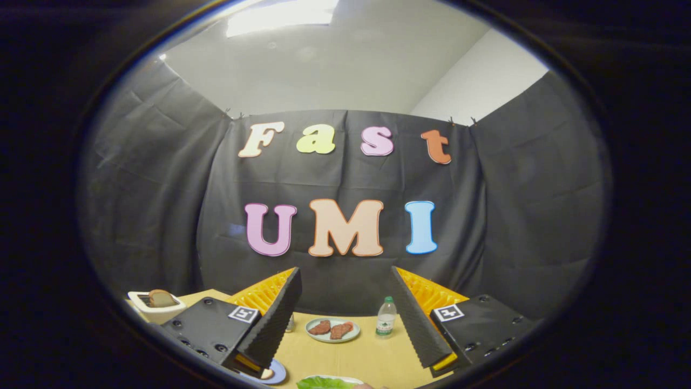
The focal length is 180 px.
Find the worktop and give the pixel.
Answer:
(345,354)

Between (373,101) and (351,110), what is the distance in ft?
3.779

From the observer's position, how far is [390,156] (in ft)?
2.997

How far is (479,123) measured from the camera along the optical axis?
88.1cm

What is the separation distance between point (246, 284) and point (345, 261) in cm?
56.7

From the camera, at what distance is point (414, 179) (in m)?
0.885

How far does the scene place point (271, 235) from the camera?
0.802 meters

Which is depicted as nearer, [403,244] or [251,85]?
[403,244]

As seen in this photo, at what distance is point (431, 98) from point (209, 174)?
227.9cm

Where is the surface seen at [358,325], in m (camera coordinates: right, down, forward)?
(0.037, 0.603, 0.573)

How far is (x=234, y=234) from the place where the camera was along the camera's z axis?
0.788 m

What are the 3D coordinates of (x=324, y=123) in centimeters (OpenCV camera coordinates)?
(-15.1, -53.4, 95.4)

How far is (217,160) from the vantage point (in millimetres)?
895

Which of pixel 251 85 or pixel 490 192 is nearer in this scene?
pixel 490 192

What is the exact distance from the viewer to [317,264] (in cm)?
77.9

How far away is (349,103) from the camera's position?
6.079 feet

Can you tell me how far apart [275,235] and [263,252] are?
0.122 meters
